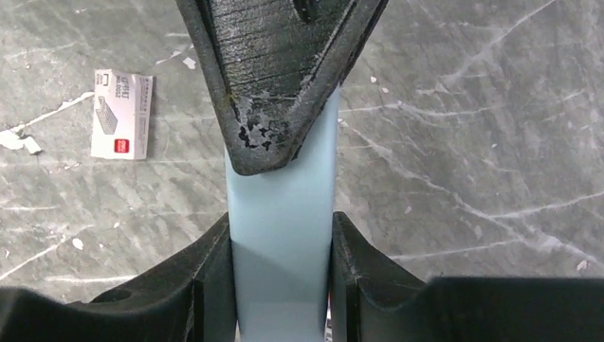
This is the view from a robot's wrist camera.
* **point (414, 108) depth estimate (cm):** 28.1
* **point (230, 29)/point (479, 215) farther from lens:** point (479, 215)
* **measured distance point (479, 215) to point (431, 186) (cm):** 4.2
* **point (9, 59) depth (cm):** 26.1
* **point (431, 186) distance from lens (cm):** 28.8
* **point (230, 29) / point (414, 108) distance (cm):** 21.6
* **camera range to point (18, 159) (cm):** 26.7
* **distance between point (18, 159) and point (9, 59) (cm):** 6.4
